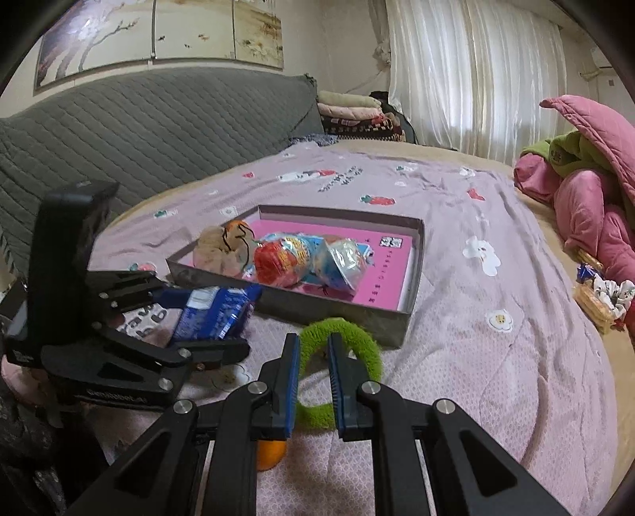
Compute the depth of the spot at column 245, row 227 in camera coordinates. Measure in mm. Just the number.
318
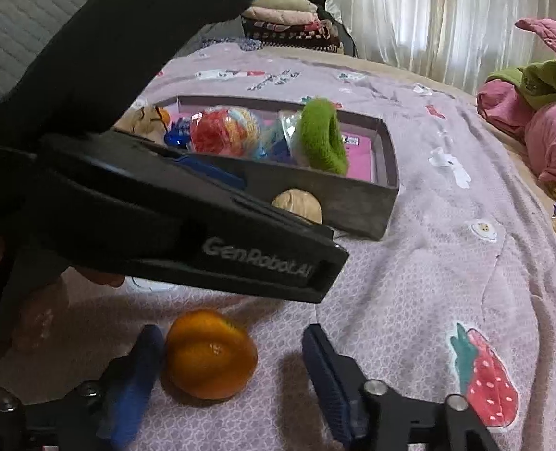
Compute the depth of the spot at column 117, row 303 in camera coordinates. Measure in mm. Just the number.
137
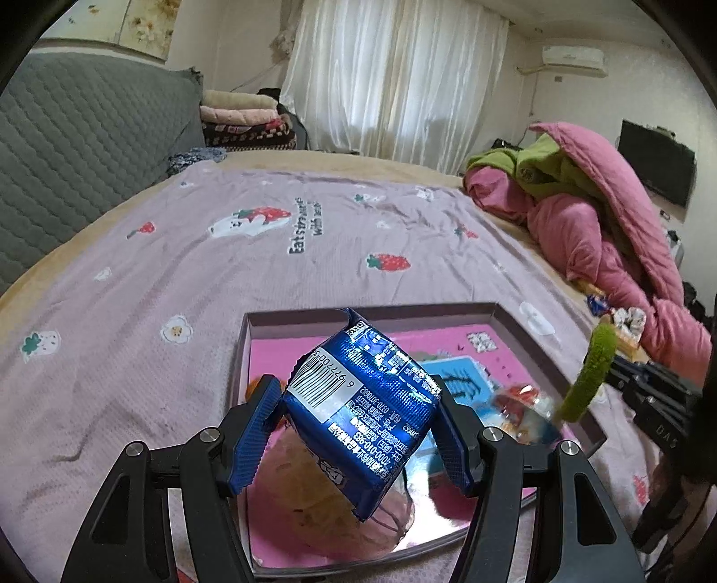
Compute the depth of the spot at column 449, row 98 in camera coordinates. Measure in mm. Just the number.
2125
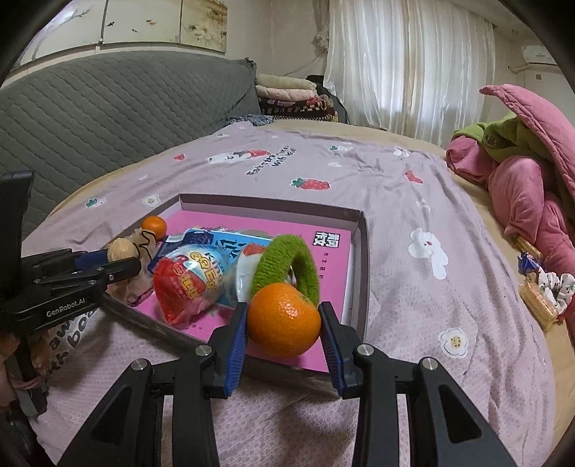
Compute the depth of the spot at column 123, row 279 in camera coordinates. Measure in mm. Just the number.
160
